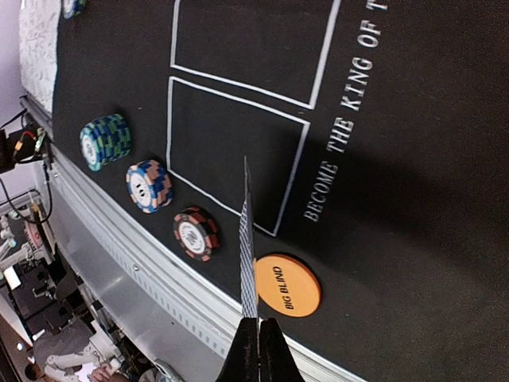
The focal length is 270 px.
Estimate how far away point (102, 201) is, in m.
0.304
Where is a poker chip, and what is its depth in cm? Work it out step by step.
Location: (195, 228)
Edge pixels: (183, 211), (211, 254)
Size in pixels = √((211 - 183)² + (254 - 211)²) = 51 px
Physical size ≈ 3.6 cm
Distance from the camera = focal length × physical size / size in pixels = 270 × 3.6 / 51 = 19.1 cm
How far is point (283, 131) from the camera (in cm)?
12.8
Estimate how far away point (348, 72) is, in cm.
10.0
